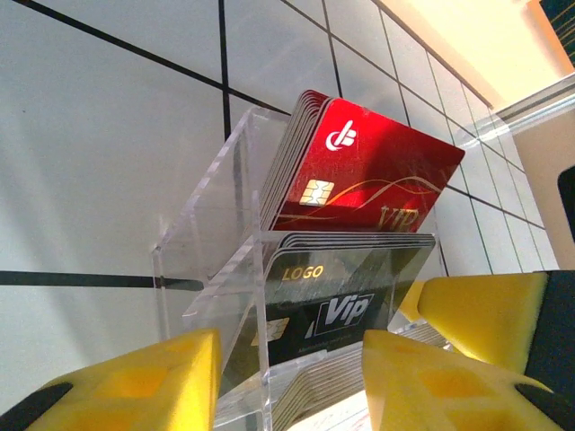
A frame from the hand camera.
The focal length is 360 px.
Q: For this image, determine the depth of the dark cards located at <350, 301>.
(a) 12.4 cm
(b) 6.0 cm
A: a
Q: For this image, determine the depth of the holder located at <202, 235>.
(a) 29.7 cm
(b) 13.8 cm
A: b
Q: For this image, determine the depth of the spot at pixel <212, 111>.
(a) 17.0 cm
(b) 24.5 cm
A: a
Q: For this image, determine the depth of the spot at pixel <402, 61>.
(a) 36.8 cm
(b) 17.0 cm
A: a
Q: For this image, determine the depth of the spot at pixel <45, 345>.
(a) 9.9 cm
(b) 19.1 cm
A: a
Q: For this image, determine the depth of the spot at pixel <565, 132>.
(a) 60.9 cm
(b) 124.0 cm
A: a
